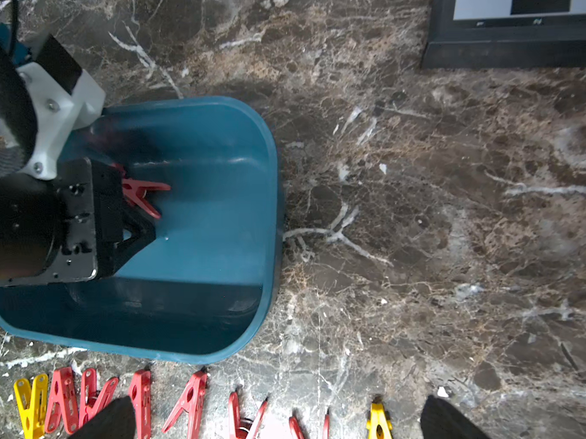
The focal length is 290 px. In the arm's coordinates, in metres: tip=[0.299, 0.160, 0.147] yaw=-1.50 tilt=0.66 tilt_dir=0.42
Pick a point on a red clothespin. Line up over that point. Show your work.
Red clothespin: pixel (189, 403)
Going straight down, the gripper lands at: (322, 343)
Offset right in the image ~ -0.108 m
Offset up in the image ~ -0.048 m
Image right, in the arm's axes = (cos(yaw), sin(yaw)) = (cos(-1.50), sin(-1.50)) = (0.071, -0.997)
Image up, in the arm's axes = (-sin(yaw), cos(yaw)) = (0.997, 0.071)
Move = offset right * image right + offset up * image up = -0.108 * (0.071, -0.997) + (-0.048) * (0.997, 0.071) = (-0.056, 0.104) m
Target = tip + move = (0.299, 0.160) + (-0.056, 0.104) = (0.243, 0.264) m
Length of the move = sqrt((-0.056)**2 + 0.104**2) = 0.118 m
Lined up already (within 0.02 m)? 0.118 >= 0.02, so no
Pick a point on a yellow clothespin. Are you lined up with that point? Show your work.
Yellow clothespin: pixel (32, 396)
Going straight down, the gripper lands at: (322, 343)
Offset right in the image ~ -0.279 m
Offset up in the image ~ -0.058 m
Image right, in the arm's axes = (cos(yaw), sin(yaw)) = (cos(-1.50), sin(-1.50)) = (0.071, -0.997)
Image up, in the arm's axes = (-sin(yaw), cos(yaw)) = (0.997, 0.071)
Move = offset right * image right + offset up * image up = -0.279 * (0.071, -0.997) + (-0.058) * (0.997, 0.071) = (-0.078, 0.274) m
Target = tip + move = (0.299, 0.160) + (-0.078, 0.274) = (0.221, 0.434) m
Length of the move = sqrt((-0.078)**2 + 0.274**2) = 0.285 m
Lined up (within 0.02 m)? 0.285 >= 0.02, so no
